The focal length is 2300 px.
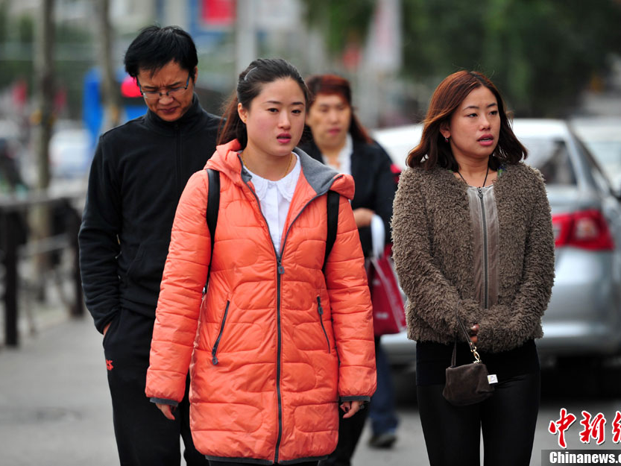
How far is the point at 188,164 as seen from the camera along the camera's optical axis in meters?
8.21

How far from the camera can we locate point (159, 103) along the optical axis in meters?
8.01

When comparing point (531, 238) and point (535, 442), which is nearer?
point (531, 238)

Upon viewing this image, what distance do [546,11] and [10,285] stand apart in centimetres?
4275

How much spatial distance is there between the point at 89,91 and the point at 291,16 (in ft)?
16.4

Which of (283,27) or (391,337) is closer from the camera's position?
(391,337)

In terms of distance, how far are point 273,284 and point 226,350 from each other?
9.8 inches

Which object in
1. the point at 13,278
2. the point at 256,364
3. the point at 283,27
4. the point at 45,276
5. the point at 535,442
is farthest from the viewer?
the point at 283,27

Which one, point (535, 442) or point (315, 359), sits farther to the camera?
point (535, 442)

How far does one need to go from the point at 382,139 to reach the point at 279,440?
924cm

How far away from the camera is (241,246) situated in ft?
23.1

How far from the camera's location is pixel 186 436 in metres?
8.14

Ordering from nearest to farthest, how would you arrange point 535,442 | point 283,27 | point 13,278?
point 535,442, point 13,278, point 283,27

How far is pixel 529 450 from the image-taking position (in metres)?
7.42

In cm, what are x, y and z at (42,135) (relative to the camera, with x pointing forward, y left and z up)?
(2867, 335, 122)

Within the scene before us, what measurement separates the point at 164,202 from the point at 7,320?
12046 mm

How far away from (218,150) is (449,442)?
1205 mm

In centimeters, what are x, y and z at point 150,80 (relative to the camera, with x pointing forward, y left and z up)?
(795, 55, 53)

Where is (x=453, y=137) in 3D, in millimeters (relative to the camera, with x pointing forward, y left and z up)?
(7729, -481, 321)

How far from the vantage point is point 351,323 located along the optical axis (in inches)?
282

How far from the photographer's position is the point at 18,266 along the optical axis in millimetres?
20786

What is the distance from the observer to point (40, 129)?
93.6 ft

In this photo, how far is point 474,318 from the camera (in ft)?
24.1
